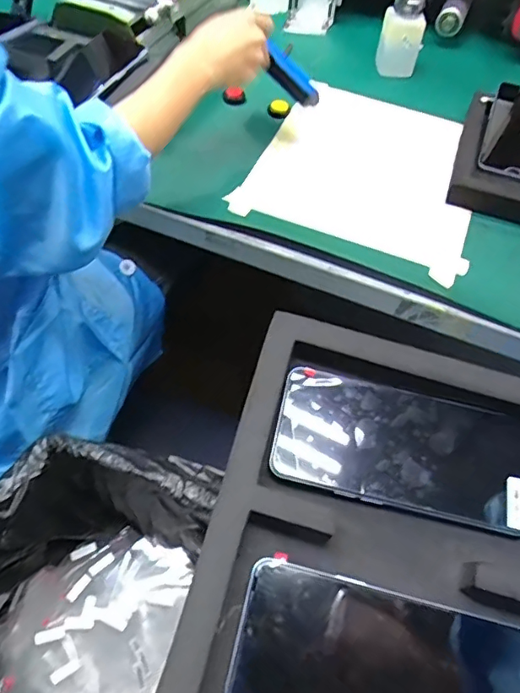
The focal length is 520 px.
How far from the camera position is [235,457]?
0.31 metres

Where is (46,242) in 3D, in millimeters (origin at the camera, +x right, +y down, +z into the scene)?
(-179, -87, 431)

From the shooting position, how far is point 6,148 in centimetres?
34.8

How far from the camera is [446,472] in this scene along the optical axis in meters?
0.33

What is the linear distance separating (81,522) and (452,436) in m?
0.46

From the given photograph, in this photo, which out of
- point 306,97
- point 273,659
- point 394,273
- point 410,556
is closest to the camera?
point 273,659

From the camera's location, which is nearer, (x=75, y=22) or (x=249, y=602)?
(x=249, y=602)

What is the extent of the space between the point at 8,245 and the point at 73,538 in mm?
366

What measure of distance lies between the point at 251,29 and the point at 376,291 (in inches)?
12.35

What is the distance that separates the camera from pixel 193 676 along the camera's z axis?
265 millimetres

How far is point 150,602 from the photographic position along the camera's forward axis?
63.5cm

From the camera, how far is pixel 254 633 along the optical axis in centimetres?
28.5

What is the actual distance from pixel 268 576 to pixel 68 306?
0.43m

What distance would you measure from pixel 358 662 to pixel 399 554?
0.06m

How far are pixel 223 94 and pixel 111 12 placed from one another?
180mm

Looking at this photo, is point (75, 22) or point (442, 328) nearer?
point (442, 328)

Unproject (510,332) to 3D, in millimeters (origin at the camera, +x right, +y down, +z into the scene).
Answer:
(250, -14, 521)

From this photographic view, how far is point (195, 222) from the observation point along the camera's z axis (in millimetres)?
589

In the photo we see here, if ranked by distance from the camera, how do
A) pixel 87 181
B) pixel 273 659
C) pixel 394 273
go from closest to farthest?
pixel 273 659 < pixel 87 181 < pixel 394 273

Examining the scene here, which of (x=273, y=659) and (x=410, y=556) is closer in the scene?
(x=273, y=659)

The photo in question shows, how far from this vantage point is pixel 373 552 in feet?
1.05

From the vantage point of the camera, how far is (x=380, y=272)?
546 millimetres

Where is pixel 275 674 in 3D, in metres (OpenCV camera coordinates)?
(0.008, 0.172, 0.277)
